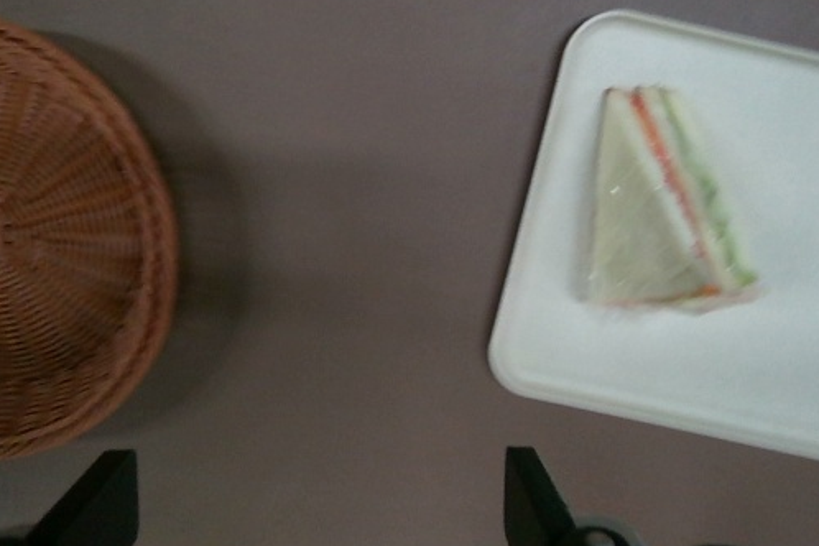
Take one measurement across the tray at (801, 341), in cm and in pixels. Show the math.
Physical size ≈ 27.1 cm
Edge pixels: (705, 434), (789, 48)
Size in the image = sqrt((789 - 705)^2 + (434 - 48)^2) = 395 px
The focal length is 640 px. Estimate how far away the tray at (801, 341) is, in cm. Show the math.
Distance = focal length * physical size / size in the image = 640 * 27.1 / 395 = 43.9 cm
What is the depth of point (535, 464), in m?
0.135
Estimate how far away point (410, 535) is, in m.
0.479
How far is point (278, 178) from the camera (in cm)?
43.6
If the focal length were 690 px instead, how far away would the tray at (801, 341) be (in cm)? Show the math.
Distance = focal length * physical size / size in the image = 690 * 27.1 / 395 = 47.3 cm
